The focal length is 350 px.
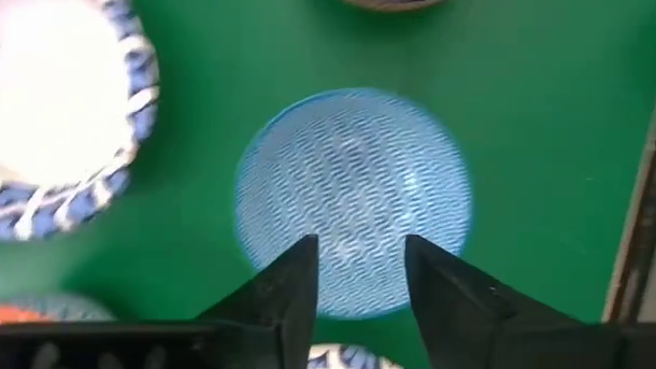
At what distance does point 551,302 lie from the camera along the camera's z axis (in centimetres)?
24.6

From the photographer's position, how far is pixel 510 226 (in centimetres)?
23.5

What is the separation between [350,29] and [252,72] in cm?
6.6

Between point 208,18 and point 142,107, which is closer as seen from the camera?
point 142,107

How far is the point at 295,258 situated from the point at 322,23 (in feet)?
0.566

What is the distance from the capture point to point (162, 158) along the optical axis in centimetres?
23.2

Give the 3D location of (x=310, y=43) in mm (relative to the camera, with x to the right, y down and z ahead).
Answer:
(-11, -87, 215)

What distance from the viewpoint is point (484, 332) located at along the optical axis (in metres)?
0.061

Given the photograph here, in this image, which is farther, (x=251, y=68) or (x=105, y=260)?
(x=105, y=260)

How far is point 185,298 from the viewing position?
0.252m

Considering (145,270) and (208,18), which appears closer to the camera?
(208,18)

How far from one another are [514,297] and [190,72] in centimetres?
21.8

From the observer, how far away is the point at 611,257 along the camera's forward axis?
0.238 m

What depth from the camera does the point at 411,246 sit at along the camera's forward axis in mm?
98

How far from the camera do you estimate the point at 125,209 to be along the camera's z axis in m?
0.240

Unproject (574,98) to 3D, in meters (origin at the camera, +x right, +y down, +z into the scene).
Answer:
(0.156, -0.054, 0.217)

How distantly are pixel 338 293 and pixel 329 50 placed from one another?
0.146 metres

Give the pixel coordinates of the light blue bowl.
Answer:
(353, 201)
